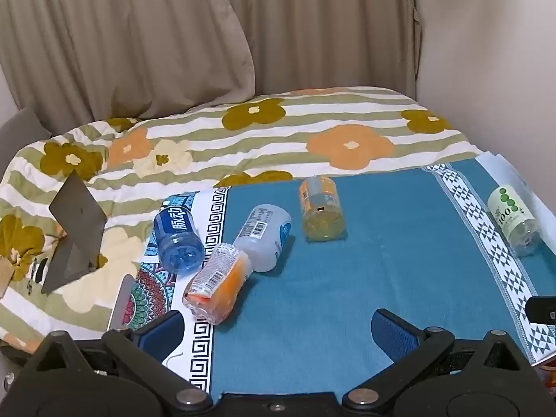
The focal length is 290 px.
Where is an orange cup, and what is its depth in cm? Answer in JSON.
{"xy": [217, 289], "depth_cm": 31.8}
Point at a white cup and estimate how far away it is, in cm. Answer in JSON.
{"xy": [266, 234], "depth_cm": 36.1}
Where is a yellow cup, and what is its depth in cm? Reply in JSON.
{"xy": [321, 211], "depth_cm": 37.8}
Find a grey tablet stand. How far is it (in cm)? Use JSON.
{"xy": [75, 232], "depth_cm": 61.8}
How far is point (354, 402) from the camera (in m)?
0.058
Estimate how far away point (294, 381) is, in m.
0.291
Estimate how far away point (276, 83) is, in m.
1.360
